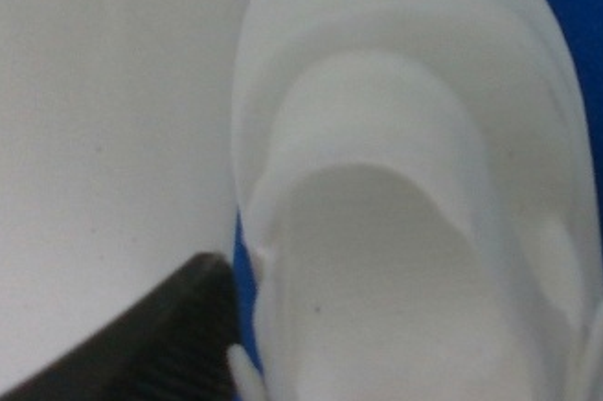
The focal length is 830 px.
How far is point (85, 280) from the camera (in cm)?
14.8
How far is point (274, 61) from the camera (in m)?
0.129
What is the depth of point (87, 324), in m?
0.151
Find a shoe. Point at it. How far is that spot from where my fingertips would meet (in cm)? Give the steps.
Where the fingertips would meet: at (469, 319), depth: about 11.9 cm
Shoe: at (436, 317), depth: about 12.4 cm
Ahead = object depth - fingertip depth = 12.4 - 11.9 = 0.5 cm
Right of the fingertips: about -0.5 cm
Down from the fingertips: about 0.1 cm
Total distance = sqrt(ahead^2 + right^2 + down^2) = sqrt(0.5^2 + (-0.5)^2 + 0.1^2) = 0.7 cm
